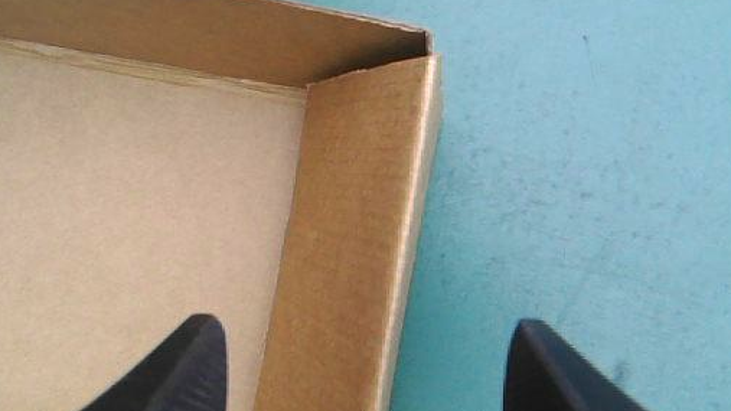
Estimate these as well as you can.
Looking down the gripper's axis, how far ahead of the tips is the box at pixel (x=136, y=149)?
214 millimeters
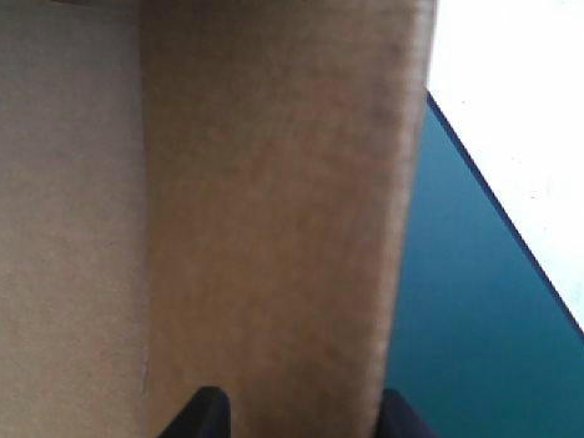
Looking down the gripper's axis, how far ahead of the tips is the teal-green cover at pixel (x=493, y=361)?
110 millimeters
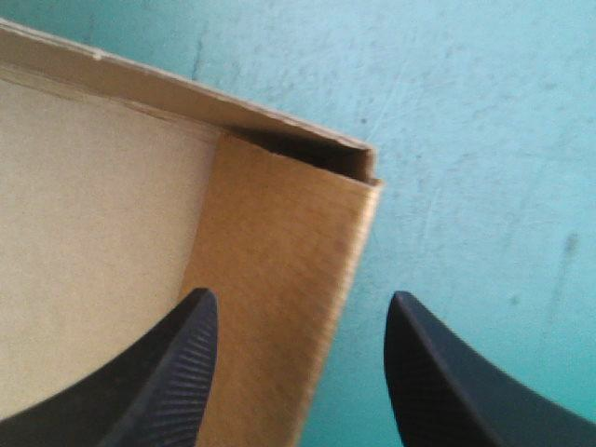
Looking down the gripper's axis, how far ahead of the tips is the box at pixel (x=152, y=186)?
96 millimeters
